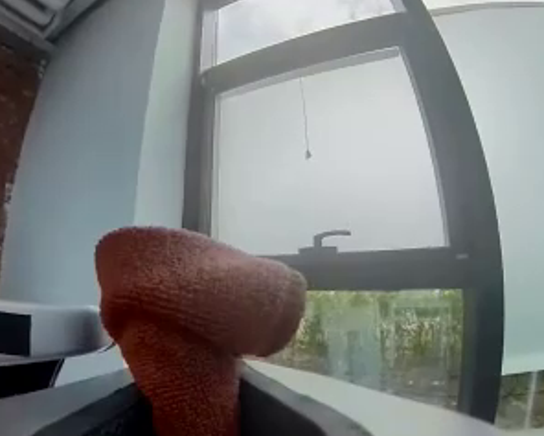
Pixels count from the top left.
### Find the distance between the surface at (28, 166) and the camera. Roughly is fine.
115 centimeters.

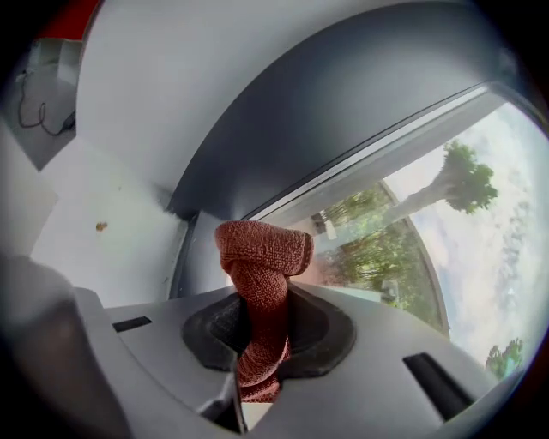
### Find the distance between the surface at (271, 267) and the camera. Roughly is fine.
8 centimeters.

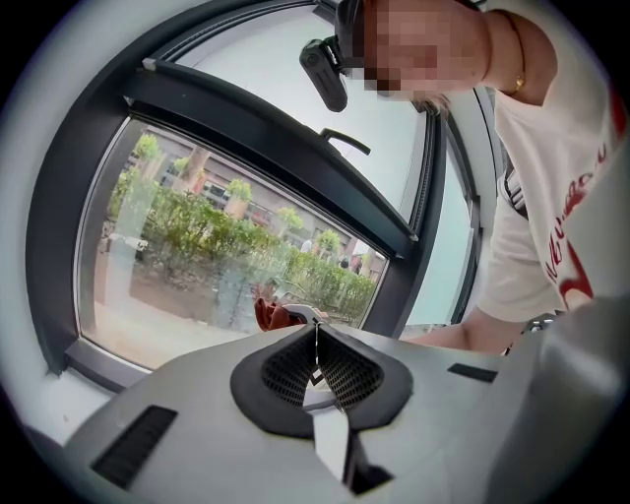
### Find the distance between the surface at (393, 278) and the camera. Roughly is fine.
52 centimeters.

